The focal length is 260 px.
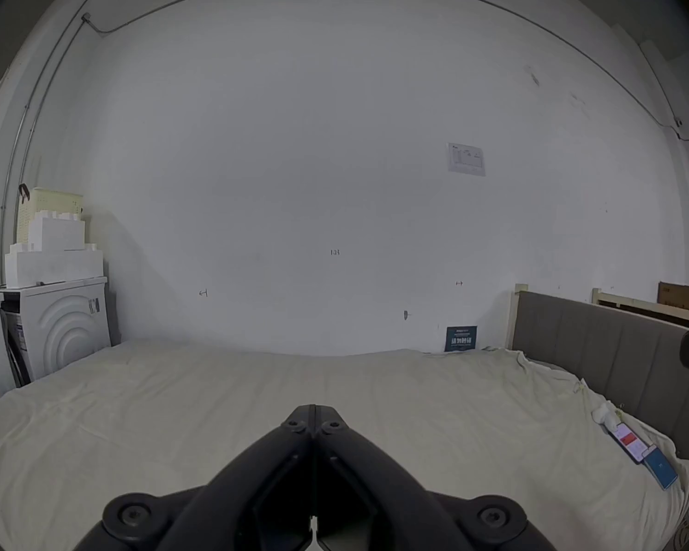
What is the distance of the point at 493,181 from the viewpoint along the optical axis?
1.195 metres

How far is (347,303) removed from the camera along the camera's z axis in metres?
1.183

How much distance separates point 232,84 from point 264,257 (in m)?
1.001

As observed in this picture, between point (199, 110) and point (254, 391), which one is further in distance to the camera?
point (199, 110)

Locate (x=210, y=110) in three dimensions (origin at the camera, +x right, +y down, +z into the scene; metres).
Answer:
(-0.679, -0.898, 1.096)

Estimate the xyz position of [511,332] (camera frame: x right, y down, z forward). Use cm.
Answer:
(87.0, 27.4, 116.5)

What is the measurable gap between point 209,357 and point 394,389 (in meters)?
0.759

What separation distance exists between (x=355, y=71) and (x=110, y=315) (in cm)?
196.4

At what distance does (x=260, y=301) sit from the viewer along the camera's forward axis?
45.74 inches

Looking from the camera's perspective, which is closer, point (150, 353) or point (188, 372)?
point (188, 372)

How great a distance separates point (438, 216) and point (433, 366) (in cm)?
68.4

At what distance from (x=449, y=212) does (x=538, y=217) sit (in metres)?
0.594

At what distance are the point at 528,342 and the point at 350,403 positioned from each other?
88.5cm

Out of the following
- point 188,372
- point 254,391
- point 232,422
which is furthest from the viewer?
point 188,372

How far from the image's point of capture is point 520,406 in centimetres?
60.7

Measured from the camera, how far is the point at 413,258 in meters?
1.192

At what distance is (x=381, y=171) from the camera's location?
3.820 feet

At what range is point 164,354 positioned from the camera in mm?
931

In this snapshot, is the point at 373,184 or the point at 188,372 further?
the point at 373,184

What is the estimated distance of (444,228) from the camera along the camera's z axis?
1194 millimetres

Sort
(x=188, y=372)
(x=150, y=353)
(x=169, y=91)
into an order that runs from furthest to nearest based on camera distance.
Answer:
(x=169, y=91) → (x=150, y=353) → (x=188, y=372)

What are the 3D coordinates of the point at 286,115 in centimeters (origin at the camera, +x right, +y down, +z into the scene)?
(-26.5, -80.1, 112.3)

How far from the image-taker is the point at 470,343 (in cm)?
122.5
